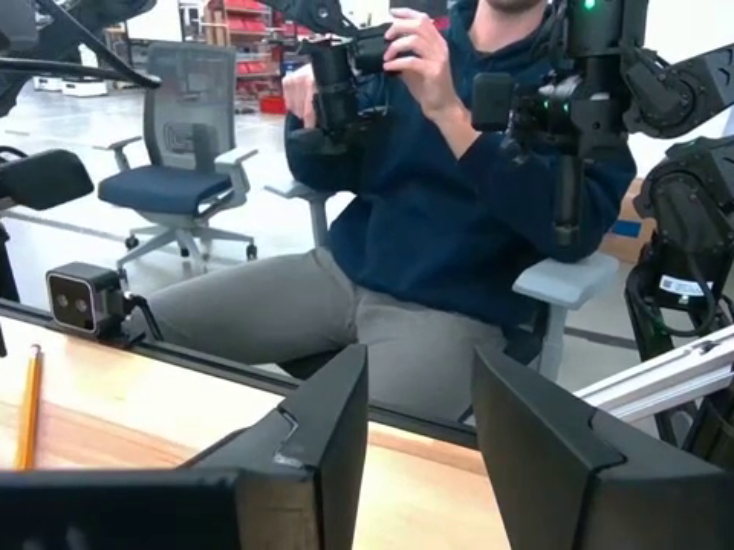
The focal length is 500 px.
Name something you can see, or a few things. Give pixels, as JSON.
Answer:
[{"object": "person", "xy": [464, 182]}]

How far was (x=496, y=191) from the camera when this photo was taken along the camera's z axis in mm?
527

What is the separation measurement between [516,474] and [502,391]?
0.013 m

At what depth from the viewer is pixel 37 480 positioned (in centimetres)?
3.5

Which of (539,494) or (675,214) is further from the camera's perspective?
(675,214)

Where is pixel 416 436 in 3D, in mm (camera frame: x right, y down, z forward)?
(35, 113, 346)

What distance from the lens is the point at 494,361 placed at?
0.094 meters

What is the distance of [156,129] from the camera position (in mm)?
2124

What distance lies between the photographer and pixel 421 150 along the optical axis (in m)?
0.598

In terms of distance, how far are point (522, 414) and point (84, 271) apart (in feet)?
1.302

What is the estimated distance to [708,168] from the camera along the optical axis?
37.4 centimetres

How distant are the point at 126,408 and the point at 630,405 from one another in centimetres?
33.5

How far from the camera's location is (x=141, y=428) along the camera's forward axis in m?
0.349

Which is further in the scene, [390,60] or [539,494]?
[390,60]

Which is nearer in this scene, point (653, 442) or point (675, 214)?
point (653, 442)

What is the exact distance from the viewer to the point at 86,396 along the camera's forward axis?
37.2 centimetres

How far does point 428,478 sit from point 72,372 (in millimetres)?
291

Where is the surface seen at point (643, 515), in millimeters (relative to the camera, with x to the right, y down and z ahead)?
(28, 24, 48)
